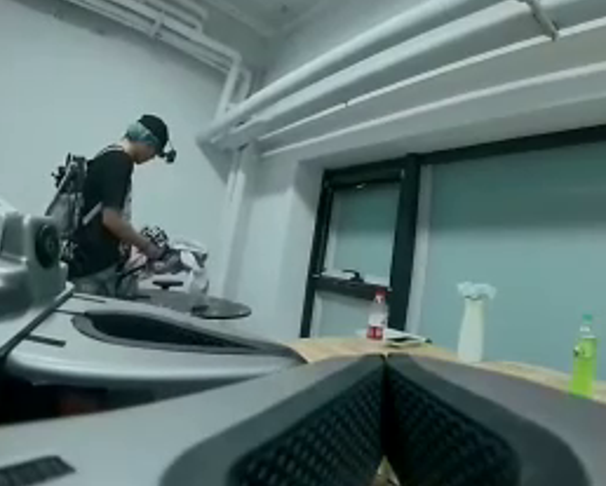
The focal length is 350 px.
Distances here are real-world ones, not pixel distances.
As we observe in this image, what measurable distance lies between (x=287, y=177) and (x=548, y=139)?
1.926 meters

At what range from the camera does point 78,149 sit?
264.1 centimetres

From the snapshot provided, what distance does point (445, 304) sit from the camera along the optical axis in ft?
6.149

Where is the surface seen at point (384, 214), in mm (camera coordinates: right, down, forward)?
(538, -184, 2321)

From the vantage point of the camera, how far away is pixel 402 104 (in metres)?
1.840

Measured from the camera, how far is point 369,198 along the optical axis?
8.059 feet

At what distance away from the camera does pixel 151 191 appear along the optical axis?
2.961m

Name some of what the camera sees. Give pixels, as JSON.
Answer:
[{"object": "person", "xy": [120, 210]}]

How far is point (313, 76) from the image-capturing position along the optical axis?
172.9 cm

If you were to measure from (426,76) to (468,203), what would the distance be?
0.751 meters

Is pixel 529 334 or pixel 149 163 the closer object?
pixel 529 334

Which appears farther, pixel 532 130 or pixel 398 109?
pixel 398 109

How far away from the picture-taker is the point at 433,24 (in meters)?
1.108

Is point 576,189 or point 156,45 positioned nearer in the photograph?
point 576,189

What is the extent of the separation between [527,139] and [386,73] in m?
0.807

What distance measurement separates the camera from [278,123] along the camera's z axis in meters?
2.473

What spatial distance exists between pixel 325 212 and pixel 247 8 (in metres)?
2.099

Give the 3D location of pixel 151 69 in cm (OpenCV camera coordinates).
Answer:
(-140.1, -146.1, 288.8)
